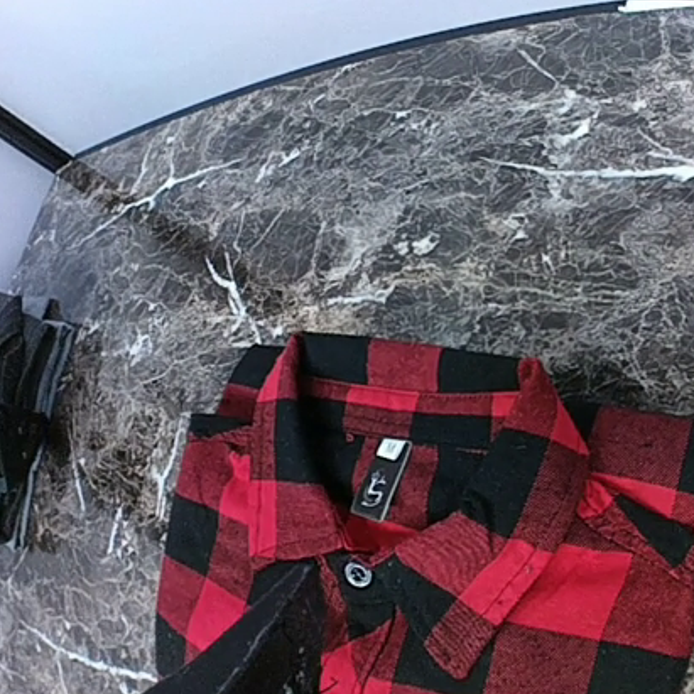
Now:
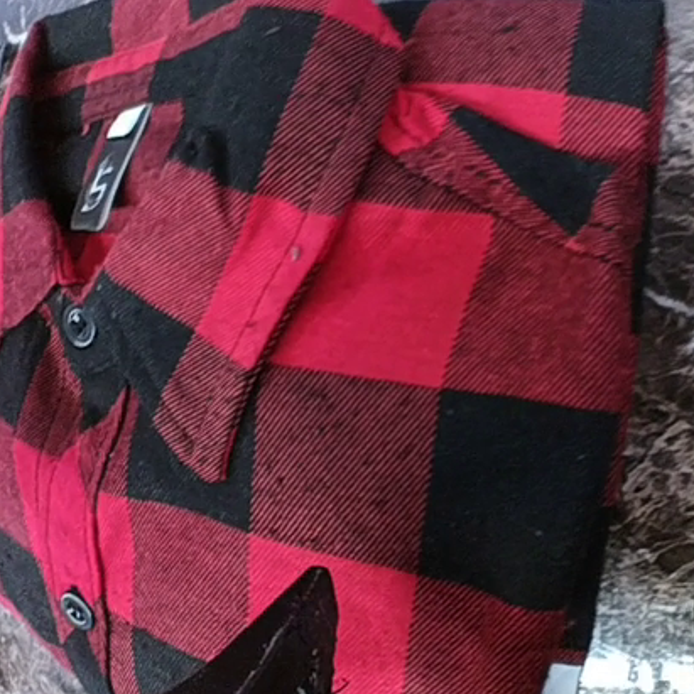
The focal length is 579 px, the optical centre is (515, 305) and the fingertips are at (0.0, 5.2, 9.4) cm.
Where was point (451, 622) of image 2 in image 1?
out of view
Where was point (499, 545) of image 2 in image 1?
out of view
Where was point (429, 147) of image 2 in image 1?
[602, 515]
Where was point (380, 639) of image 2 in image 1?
out of view
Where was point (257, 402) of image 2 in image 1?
[495, 640]
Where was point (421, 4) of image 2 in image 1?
[593, 409]
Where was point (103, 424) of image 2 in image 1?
[371, 636]
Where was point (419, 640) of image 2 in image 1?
out of view
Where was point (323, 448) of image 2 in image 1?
[532, 666]
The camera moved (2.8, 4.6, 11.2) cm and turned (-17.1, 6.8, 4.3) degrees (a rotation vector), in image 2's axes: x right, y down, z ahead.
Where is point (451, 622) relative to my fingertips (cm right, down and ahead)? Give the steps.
Same point in image 1: out of view, so can't triangulate
Depth ≈ 10.0 cm
Right of the camera ≈ -1.2 cm
Down from the camera ≈ 6.1 cm
From the fingertips = (right, down, depth) - fingertips = (-1.2, 6.1, 10.0) - (0.0, 5.2, 9.4) = (-1.2, 0.9, 0.6) cm
Would closing now pinch that exact spot? maybe
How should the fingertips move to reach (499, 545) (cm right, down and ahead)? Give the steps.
Same point in image 1: out of view, so can't triangulate
Depth ≈ 10.1 cm
Right of the camera ≈ -0.3 cm
Down from the camera ≈ 4.4 cm
From the fingertips = (right, down, depth) - fingertips = (-0.3, 4.4, 10.1) - (0.0, 5.2, 9.4) = (-0.3, -0.8, 0.7) cm
Would closing now pinch that exact spot? maybe
